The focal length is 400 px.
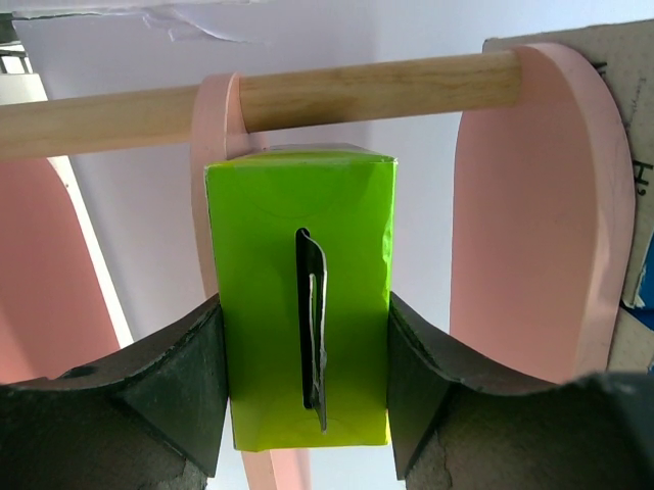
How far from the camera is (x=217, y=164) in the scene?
11.0cm

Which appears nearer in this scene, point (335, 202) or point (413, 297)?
point (335, 202)

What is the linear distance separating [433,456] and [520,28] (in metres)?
0.389

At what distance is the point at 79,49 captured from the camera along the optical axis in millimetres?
336

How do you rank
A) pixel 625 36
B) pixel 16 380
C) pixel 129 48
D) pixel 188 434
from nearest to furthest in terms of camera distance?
pixel 188 434, pixel 625 36, pixel 16 380, pixel 129 48

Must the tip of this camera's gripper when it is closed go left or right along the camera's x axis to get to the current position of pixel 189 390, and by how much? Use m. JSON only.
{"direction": "left", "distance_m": 0.026}

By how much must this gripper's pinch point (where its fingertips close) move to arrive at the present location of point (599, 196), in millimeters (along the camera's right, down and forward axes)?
(118, -39, 14)

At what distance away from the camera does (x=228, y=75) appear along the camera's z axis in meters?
0.201

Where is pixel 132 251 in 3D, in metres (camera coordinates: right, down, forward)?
(-0.203, 0.002, 0.422)

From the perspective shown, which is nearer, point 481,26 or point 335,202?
point 335,202

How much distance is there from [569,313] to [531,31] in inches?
11.01

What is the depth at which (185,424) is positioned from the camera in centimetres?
8.9

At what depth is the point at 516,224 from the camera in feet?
0.769

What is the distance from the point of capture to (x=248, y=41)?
1.124 ft

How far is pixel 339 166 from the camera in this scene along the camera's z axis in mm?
110

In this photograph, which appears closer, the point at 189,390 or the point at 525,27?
the point at 189,390

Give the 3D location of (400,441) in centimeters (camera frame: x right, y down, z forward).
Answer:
(2.0, 5.1, 10.6)

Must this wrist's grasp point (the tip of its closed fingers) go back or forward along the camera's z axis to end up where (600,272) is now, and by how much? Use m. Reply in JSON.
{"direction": "forward", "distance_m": 0.022}

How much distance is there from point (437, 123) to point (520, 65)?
17.8cm

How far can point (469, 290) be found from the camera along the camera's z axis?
327 millimetres

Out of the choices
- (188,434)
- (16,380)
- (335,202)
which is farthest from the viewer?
(16,380)

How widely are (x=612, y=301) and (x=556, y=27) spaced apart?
0.935ft

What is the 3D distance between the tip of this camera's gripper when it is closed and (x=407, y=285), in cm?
33.0

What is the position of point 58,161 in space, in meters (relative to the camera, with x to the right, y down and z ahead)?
(-0.238, -0.078, 0.355)

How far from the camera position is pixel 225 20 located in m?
0.334

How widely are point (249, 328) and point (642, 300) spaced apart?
165 millimetres
